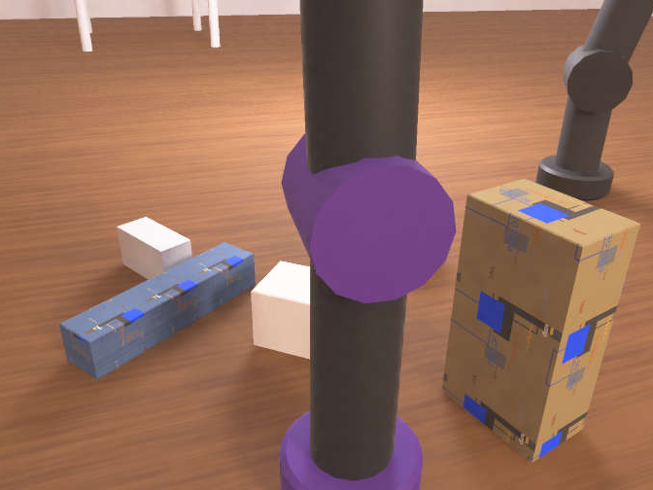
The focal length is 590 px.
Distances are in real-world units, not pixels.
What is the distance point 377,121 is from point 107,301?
34.7cm

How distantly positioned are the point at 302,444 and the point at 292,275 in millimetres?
174

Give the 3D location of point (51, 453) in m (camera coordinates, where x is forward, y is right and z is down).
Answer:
(0.408, -0.187, 0.142)

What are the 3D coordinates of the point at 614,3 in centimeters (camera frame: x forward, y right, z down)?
(72.2, 35.4, -29.7)

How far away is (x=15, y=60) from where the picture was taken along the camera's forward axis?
5.354 ft

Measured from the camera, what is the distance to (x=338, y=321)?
0.974ft

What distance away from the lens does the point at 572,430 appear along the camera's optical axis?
1.379 ft

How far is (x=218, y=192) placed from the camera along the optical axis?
0.82 m

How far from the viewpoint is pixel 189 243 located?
59.7 centimetres

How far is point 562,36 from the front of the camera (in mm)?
2255

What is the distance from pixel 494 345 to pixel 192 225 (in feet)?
1.44

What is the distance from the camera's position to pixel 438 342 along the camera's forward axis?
52.3 centimetres

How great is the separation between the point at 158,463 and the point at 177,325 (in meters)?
0.15

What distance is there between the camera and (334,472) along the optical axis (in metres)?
0.35

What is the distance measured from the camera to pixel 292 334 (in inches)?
19.47

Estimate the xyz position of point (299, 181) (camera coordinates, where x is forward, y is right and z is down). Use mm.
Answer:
(282, -13, -30)

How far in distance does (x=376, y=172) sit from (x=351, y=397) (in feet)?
0.43

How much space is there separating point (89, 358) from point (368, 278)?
293 mm
